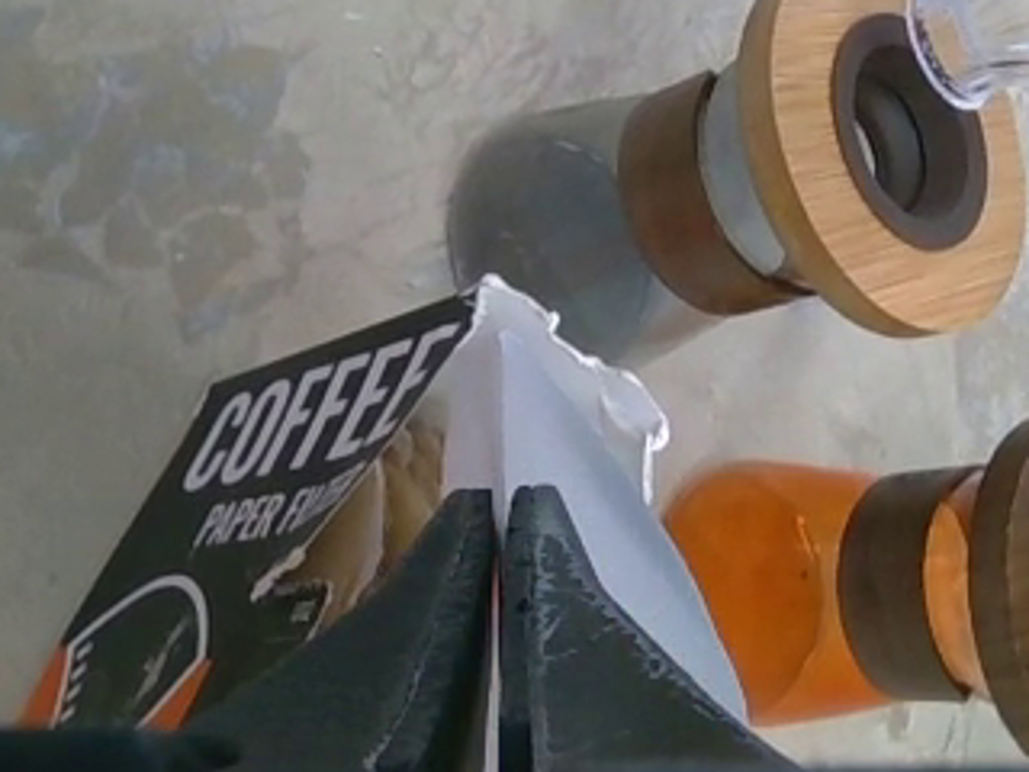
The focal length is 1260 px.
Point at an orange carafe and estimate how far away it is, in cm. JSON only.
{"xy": [760, 532], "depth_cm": 39.3}
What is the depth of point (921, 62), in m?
0.316
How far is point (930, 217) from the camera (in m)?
0.310
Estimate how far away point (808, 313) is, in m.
0.493
